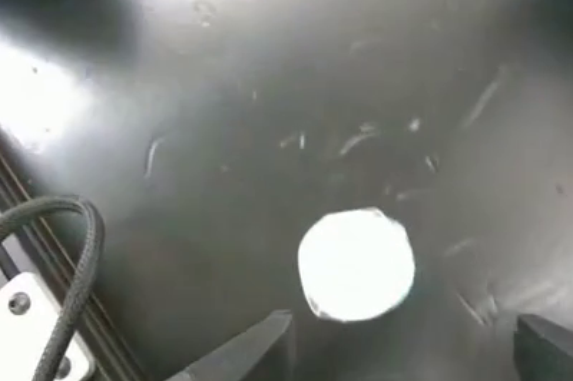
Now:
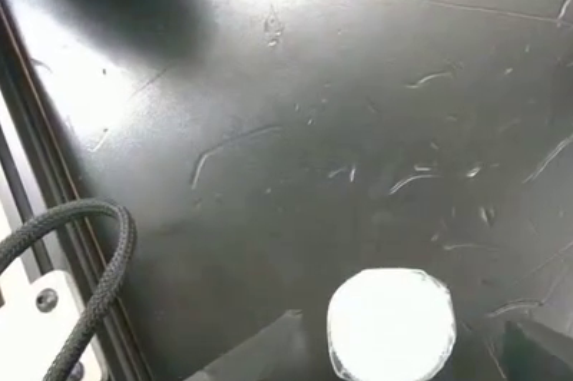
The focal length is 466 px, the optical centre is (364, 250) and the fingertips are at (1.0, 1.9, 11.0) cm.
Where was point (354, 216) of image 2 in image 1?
[309, 180]
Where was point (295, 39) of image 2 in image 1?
[227, 17]
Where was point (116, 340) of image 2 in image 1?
[97, 332]
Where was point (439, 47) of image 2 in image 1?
[365, 11]
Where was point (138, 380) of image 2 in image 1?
[125, 366]
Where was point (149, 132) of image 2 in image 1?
[94, 126]
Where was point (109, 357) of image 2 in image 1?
[93, 348]
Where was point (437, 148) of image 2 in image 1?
[378, 108]
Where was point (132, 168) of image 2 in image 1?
[81, 164]
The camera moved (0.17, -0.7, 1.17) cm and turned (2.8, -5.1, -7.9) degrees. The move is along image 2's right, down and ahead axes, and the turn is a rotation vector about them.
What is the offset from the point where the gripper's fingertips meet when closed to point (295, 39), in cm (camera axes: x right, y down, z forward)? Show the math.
Same point in image 1: (227, 17)
Lens distortion: small, but there's too little parallax to triangulate reliably
Depth ≈ 18.8 cm
Right of the camera = (x − centre x) × depth / focal length = (295 − 364) × 18.8 / 466 = -2.8 cm
Down from the camera = (y − centre y) × depth / focal length = (39 − 250) × 18.8 / 466 = -8.5 cm
Offset = (right, down, depth) − fingertips = (-2.8, -8.5, 18.8) − (1.0, 1.9, 11.0) = (-3.8, -10.4, 7.8) cm
Between the fingers? no
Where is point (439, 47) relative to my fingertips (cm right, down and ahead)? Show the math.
Same point in image 1: (365, 11)
Lens distortion: small
Without the rotation = (365, 11) rotated by (-2.8, 5.1, 7.9) degrees = (437, 43)
Shift in y = 43 − 47 = -4 px, too small to triangulate
Depth ≈ 17.3 cm
Right of the camera = (x − centre x) × depth / focal length = (439 − 364) × 17.3 / 466 = 2.8 cm
Down from the camera = (y − centre y) × depth / focal length = (47 − 250) × 17.3 / 466 = -7.5 cm
Offset = (right, down, depth) − fingertips = (2.8, -7.5, 17.3) − (1.0, 1.9, 11.0) = (1.8, -9.4, 6.3) cm
Between the fingers? no
